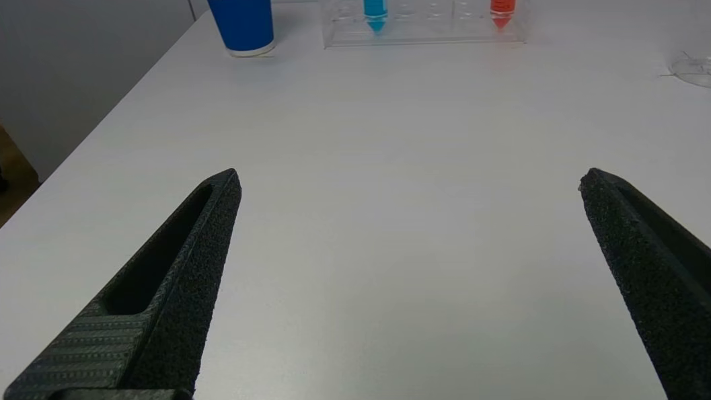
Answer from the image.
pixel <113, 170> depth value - 0.364 m
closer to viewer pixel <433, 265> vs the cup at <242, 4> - pixel <433, 265>
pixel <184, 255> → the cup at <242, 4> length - 0.454 m
